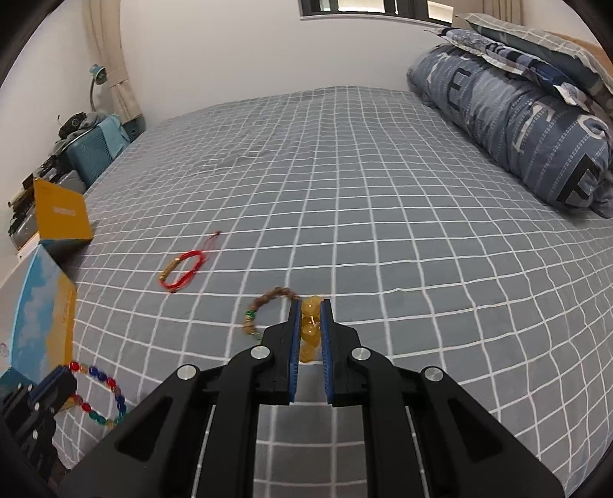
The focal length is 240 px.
[request] Estimate depth: pixel (x=228, y=309). Answer in millimeters. Number only.
[reply] 234
[request] am i right that pixel (x=228, y=68) is further from camera than pixel (x=406, y=269)
[reply] Yes.
[request] Is pixel (x=295, y=182) nearer the camera than pixel (x=424, y=335), or is it the reverse?
[reply] pixel (x=424, y=335)
[request] Report the depth value at pixel (x=468, y=229). Answer in millimeters. Number only.
[reply] 286
[request] Depth estimate for pixel (x=356, y=223), please. Answer in millimeters. Number only.
[reply] 319
[request] Distance from pixel (x=468, y=229) to pixel (x=356, y=223) in millimeters? Number only.
[reply] 168
